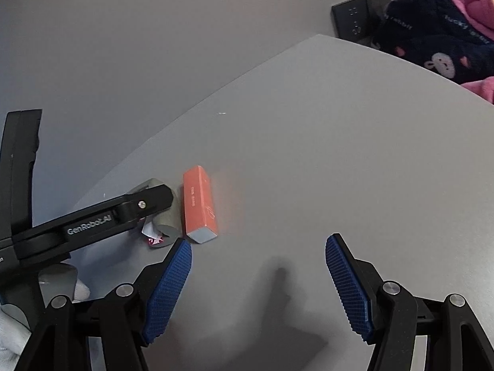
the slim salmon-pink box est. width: 23 millimetres
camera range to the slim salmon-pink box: 174 millimetres
